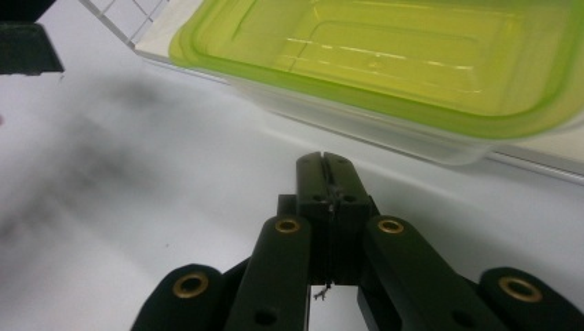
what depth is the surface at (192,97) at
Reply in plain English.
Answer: Around 22 cm.
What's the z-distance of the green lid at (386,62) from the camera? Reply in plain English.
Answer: Looks like 16 cm.
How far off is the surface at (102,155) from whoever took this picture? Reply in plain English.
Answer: Estimated at 22 cm.
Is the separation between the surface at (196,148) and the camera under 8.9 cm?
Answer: no
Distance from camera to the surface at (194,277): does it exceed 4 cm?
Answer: yes
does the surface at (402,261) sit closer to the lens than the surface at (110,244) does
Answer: yes
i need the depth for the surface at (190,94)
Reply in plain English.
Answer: Around 22 cm.
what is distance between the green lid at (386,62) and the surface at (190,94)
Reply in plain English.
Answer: Somewhere around 14 cm.
